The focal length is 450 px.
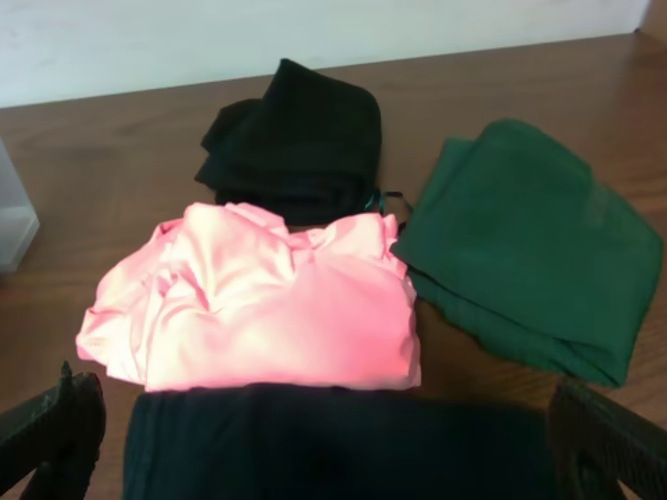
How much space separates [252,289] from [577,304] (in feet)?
0.570

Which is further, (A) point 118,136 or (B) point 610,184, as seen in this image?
(A) point 118,136

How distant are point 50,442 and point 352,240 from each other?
0.217m

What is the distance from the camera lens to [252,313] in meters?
0.251

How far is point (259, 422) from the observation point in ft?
0.670

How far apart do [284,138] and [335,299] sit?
0.536ft

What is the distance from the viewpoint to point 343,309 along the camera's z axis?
0.249 meters

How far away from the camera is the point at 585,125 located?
1.463ft

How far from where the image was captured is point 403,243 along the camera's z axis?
0.846ft

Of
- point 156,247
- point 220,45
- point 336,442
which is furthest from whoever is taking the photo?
point 220,45

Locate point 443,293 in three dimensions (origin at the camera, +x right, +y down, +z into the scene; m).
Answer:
(0.063, 0.025, 0.258)

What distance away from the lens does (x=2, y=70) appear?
1.702 ft

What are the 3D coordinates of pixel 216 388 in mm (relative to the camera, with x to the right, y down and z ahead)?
(-59, 69, 224)

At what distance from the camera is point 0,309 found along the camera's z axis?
30.7cm

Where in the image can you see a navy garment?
(328, 445)

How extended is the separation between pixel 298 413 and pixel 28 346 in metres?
0.194

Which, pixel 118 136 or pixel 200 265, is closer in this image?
pixel 200 265

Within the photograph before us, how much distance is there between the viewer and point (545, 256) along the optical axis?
238 mm
